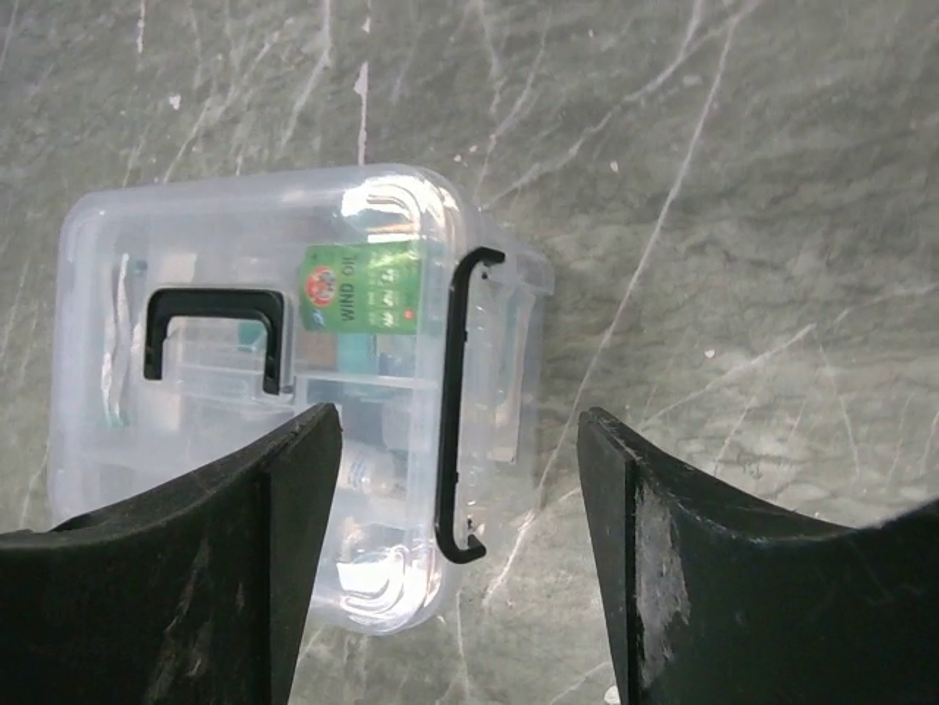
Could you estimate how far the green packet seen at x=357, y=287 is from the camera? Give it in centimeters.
The camera is 21.3 centimeters from the green packet seen at x=357, y=287.
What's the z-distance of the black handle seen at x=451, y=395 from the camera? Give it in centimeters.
Approximately 19.5 centimeters.
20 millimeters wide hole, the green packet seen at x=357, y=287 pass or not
no
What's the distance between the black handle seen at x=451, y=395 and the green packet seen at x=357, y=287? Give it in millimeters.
Best guess: 55 millimeters.
